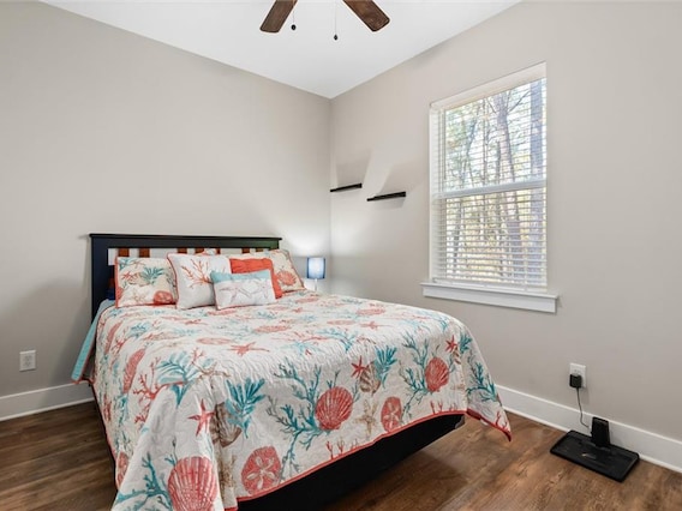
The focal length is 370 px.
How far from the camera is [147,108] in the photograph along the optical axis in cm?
285

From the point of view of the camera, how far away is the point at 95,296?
2.60m

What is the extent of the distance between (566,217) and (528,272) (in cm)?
41

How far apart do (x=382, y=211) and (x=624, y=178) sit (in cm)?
182

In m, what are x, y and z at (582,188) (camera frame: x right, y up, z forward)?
(1.40, 0.39, 2.18)

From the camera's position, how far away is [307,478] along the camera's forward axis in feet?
4.51

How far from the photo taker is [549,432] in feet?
7.30

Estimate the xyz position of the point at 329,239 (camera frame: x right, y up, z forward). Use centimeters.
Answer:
(-13, 18, 404)

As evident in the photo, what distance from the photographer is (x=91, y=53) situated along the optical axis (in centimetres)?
261

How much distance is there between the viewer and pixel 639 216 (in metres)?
1.98

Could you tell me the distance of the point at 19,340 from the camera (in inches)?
93.9

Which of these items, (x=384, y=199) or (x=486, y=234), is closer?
(x=486, y=234)

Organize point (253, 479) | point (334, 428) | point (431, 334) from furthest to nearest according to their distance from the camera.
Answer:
point (431, 334)
point (334, 428)
point (253, 479)

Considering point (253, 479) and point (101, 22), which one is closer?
point (253, 479)

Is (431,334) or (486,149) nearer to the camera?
(431,334)

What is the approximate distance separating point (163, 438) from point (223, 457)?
0.65 feet

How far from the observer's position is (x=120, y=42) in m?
2.72

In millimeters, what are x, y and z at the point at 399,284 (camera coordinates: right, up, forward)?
(509, -258, 3275)

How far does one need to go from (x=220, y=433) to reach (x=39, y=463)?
1.42m

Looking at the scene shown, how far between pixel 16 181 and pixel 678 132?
12.4 feet

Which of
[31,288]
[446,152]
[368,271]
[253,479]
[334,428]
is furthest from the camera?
[368,271]

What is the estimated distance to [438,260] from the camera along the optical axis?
3017 mm

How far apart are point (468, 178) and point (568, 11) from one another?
3.66ft
